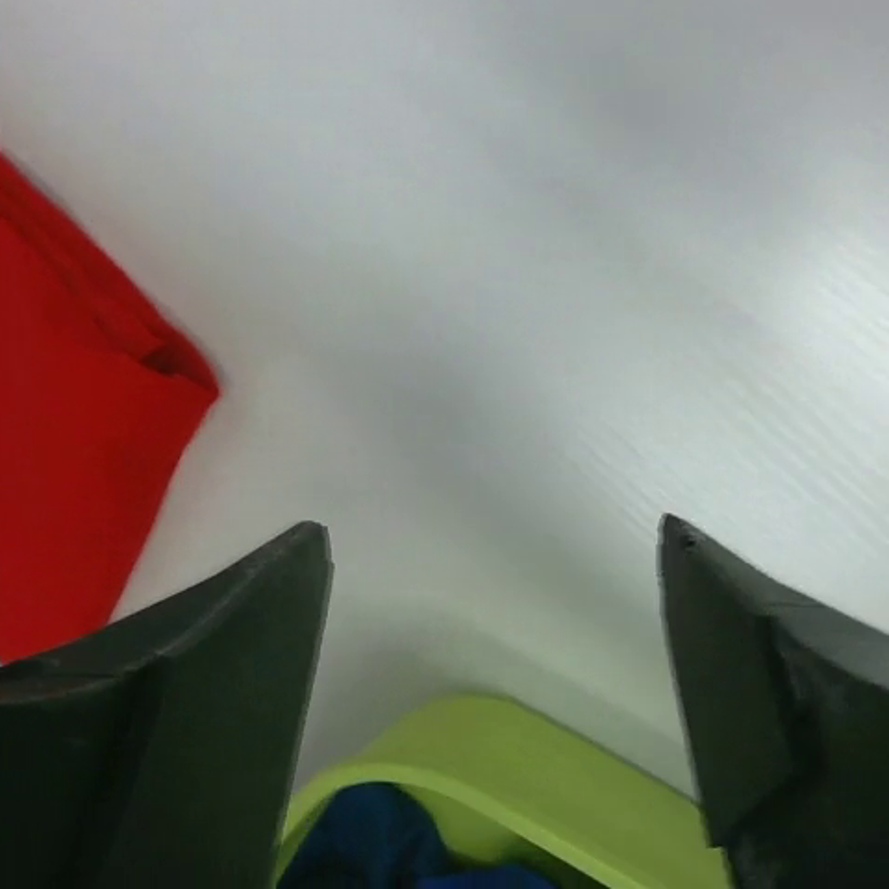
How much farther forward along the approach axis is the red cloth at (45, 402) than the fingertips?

159 millimetres

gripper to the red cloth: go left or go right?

left

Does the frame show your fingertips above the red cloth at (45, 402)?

no

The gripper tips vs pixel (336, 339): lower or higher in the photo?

lower

